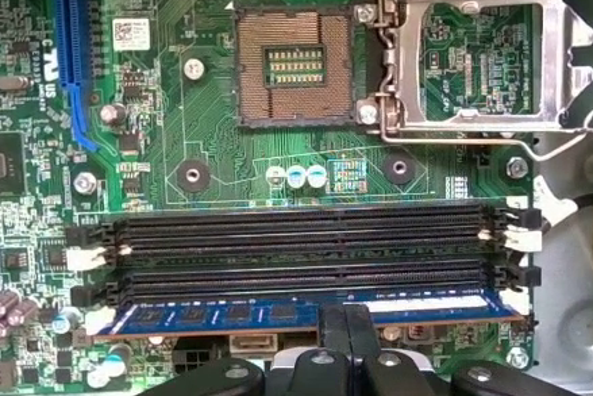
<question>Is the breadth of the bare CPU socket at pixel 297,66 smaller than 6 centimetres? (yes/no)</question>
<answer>yes</answer>
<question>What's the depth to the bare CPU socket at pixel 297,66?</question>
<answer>It's roughly 19.1 centimetres from the lens.</answer>
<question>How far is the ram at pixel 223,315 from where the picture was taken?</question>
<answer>Roughly 18.2 centimetres from the viewpoint.</answer>
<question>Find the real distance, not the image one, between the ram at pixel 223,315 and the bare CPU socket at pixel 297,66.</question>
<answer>It's about 9.0 centimetres.</answer>
